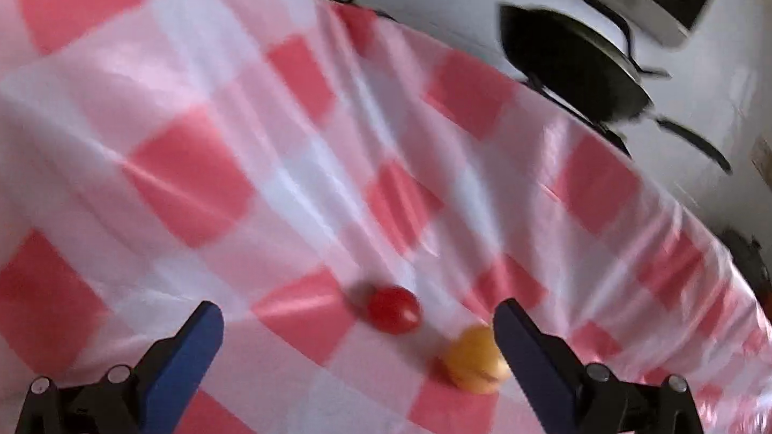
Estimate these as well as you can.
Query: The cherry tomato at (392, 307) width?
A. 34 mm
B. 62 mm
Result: A. 34 mm
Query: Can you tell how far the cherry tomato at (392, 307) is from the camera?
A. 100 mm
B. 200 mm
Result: B. 200 mm
